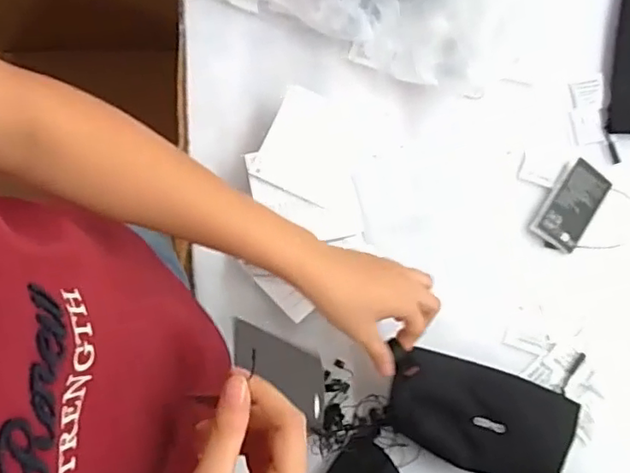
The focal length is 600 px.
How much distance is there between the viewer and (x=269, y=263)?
448mm

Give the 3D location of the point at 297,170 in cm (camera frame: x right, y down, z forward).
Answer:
(-1.6, -6.3, 58.9)

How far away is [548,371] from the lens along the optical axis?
1.914ft

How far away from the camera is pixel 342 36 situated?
0.654 meters

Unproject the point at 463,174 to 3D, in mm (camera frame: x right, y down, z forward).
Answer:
(157, -64, 632)

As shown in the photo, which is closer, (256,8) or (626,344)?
(626,344)

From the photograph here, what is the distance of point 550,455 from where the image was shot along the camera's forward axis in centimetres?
54.3

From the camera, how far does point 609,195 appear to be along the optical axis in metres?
0.626

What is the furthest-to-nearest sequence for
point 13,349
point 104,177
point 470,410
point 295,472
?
point 470,410 → point 104,177 → point 295,472 → point 13,349

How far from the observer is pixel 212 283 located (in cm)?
60.8

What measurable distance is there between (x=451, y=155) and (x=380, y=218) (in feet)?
0.331

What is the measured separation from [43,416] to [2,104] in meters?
0.182

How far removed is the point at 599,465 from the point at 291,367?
369 mm

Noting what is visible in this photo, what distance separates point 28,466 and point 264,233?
0.766ft

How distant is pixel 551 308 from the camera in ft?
1.971

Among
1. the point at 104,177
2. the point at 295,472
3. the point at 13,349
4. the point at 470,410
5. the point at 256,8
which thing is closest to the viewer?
the point at 13,349

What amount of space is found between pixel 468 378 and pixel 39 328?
40.3cm

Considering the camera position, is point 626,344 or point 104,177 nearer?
point 104,177

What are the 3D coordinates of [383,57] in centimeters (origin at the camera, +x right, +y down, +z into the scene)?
(7.4, -19.0, 65.6)

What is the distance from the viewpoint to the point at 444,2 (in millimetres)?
648

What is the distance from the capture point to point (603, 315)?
1.951 feet

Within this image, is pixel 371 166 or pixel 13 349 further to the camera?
pixel 371 166

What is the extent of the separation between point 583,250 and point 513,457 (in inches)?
8.88
